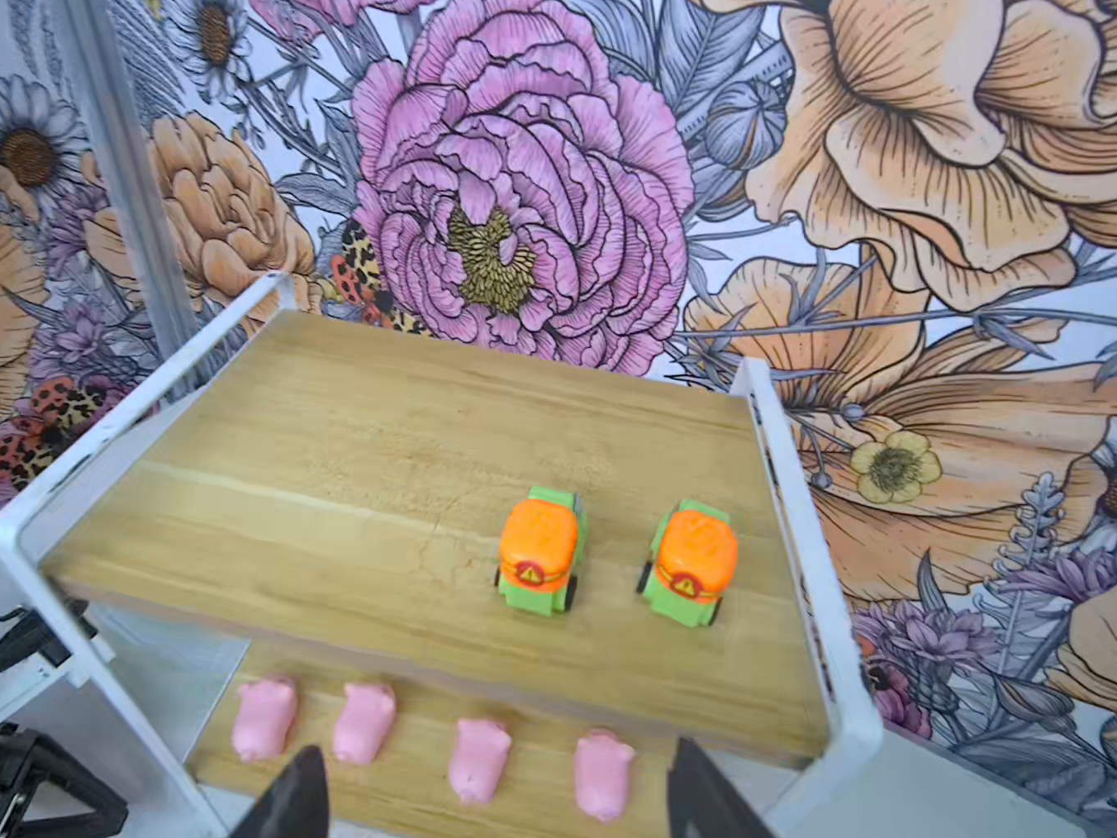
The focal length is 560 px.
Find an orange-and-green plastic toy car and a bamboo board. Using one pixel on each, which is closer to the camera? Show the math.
Orange-and-green plastic toy car: pixel (686, 573), depth: about 19.0 cm
Bamboo board: pixel (306, 517), depth: about 23.5 cm
Compare the depths: 19.0 < 23.5
Closer: orange-and-green plastic toy car
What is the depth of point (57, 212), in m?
0.635
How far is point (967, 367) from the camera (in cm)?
38.3
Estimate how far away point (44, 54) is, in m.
0.575
